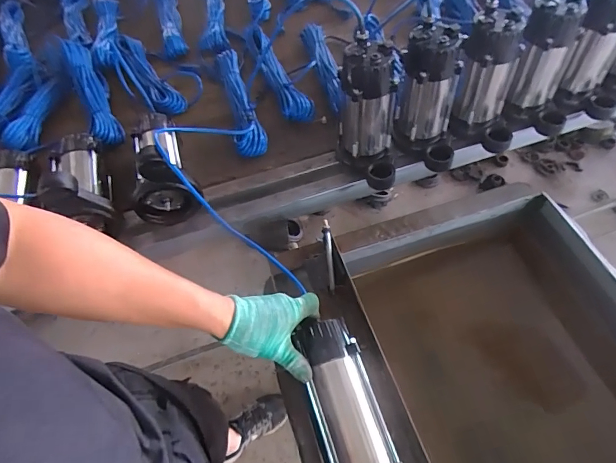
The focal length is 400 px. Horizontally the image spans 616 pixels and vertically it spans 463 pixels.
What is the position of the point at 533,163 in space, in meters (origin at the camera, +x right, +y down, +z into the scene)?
(0.985, -0.298, 1.705)

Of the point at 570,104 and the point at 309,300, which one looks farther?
the point at 570,104

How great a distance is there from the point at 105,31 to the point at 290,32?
46.2 cm

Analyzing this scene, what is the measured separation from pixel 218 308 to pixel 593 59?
0.87 metres

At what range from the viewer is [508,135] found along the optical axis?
79.3cm

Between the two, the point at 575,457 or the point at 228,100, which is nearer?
the point at 575,457

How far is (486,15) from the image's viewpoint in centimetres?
69.9

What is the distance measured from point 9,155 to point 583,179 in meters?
1.99

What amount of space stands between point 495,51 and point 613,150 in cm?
150.9

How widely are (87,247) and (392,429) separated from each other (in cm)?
45.5

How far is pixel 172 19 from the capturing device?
1076mm

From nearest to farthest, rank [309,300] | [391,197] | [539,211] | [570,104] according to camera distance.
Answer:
1. [309,300]
2. [539,211]
3. [570,104]
4. [391,197]

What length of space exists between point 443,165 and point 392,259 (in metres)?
0.21

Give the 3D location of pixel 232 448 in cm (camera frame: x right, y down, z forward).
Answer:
(-20.9, 60.0, 111.2)

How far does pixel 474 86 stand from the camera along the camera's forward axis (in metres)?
0.74

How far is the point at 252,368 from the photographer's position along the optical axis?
1.35m

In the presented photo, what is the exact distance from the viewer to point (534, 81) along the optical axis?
0.78 metres

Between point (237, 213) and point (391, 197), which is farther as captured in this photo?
point (391, 197)

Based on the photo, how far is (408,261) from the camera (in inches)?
33.15

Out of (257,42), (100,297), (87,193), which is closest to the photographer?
(100,297)

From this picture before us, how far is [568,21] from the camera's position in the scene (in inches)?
27.03

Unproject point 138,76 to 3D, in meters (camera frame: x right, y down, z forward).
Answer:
(-0.398, -0.365, 0.935)

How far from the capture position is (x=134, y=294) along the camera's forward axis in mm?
426
